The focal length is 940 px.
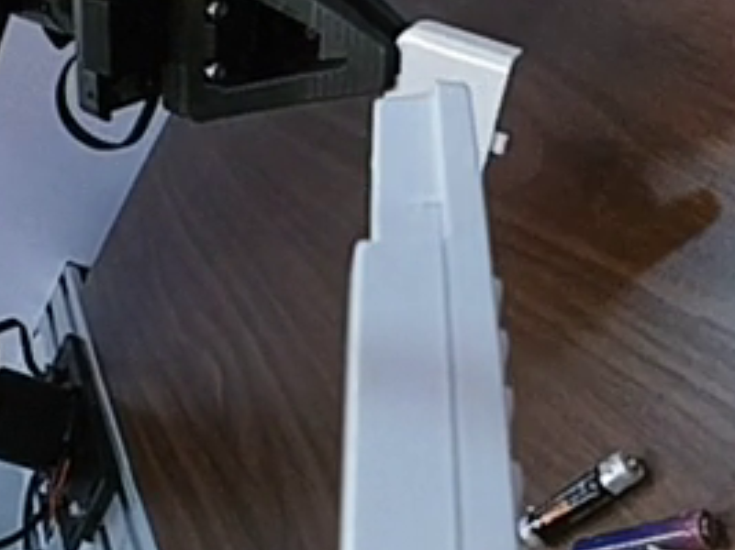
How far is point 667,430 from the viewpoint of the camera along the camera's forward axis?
0.249 metres

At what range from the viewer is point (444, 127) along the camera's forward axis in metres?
0.116

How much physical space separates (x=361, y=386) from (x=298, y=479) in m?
0.314

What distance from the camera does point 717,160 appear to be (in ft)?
0.886

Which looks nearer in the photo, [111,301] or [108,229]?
[111,301]

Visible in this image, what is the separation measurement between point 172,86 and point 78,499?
1.140 feet

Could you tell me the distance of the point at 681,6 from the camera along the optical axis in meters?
0.305

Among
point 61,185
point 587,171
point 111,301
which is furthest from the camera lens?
point 61,185

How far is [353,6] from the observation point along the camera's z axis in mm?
277

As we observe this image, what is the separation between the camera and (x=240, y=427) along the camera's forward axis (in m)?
0.447

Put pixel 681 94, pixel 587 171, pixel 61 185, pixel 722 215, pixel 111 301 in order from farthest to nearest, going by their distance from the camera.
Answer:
pixel 61 185 > pixel 111 301 > pixel 587 171 > pixel 681 94 > pixel 722 215

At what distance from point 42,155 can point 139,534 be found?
377 millimetres

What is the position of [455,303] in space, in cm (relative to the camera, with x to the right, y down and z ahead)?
(0.9, 0.3, 9.3)

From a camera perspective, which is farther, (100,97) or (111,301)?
(111,301)

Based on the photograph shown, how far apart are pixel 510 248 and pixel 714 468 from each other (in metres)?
0.124

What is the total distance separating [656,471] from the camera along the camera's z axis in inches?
9.73

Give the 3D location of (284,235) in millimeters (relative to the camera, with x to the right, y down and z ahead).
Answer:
(-43, -21, 482)

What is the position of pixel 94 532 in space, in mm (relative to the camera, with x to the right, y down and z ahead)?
(-171, 157, 548)

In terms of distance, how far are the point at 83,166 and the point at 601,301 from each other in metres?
0.578

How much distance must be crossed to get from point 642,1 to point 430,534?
0.292 m

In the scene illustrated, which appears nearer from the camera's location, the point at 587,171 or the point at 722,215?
the point at 722,215

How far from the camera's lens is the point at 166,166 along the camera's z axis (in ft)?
2.223

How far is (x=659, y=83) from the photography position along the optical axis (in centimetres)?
30.2
